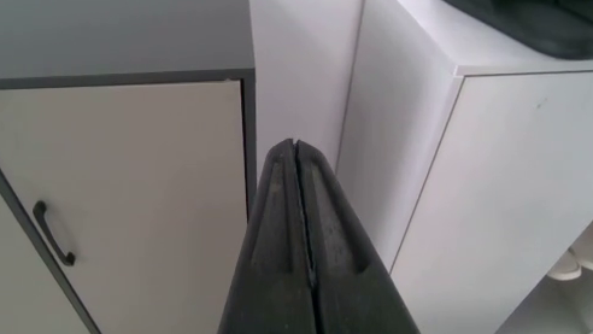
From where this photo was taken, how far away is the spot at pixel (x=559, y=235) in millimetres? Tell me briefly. Roughly 533 mm from the viewpoint.
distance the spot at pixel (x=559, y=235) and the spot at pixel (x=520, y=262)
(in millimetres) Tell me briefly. 62 mm
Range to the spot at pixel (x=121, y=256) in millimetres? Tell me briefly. Estimated at 456 mm.
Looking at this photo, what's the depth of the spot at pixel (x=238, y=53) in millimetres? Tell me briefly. Approximately 338 mm.
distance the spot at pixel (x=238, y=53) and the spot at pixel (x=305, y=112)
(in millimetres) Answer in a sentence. The distance is about 341 mm.
